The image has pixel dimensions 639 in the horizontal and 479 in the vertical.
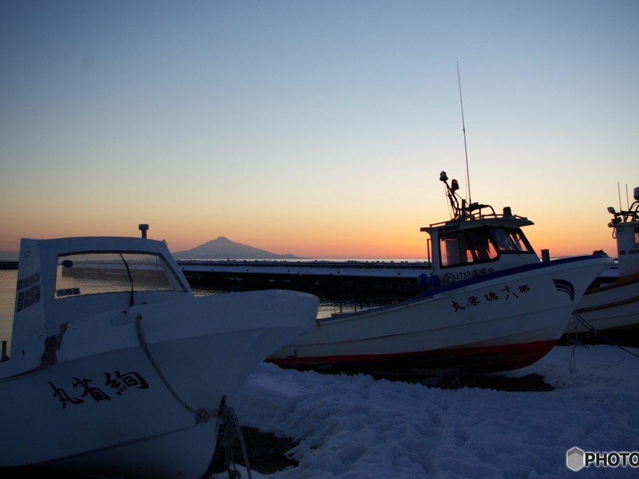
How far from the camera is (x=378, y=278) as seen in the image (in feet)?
134

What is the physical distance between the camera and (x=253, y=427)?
657 cm

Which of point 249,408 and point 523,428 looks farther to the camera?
point 249,408

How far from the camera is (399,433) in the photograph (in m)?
5.41

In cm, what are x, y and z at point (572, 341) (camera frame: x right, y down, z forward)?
(654, 265, 1169)

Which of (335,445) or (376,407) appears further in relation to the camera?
(376,407)

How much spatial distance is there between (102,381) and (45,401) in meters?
0.78

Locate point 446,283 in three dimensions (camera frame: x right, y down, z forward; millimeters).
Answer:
(2762, 959, 9854)

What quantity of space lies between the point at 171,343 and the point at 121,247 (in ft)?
7.36

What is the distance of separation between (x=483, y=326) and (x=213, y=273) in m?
50.3

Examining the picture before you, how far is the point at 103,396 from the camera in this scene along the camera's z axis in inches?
158

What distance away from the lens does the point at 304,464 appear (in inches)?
191

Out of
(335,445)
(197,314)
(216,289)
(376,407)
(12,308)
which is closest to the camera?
(197,314)

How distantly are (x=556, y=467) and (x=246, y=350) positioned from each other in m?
3.26

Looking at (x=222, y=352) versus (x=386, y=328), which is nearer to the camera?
(x=222, y=352)

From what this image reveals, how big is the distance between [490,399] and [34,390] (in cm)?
611

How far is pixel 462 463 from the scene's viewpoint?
4.46 metres

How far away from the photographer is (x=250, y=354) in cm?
416

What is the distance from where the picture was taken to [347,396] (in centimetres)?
697

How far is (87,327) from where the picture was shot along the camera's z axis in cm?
377

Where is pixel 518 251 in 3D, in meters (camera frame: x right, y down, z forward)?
(4.30, 0.26, 9.76)

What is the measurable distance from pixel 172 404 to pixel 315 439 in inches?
92.0

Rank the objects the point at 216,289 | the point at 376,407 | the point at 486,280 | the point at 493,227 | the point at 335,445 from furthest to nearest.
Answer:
1. the point at 216,289
2. the point at 493,227
3. the point at 486,280
4. the point at 376,407
5. the point at 335,445
